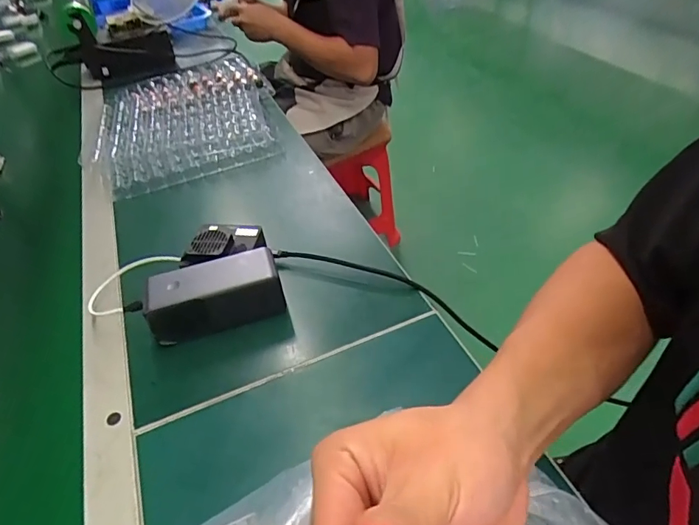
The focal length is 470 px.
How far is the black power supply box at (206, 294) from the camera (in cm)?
47.3
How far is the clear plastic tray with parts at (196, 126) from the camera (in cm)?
81.4
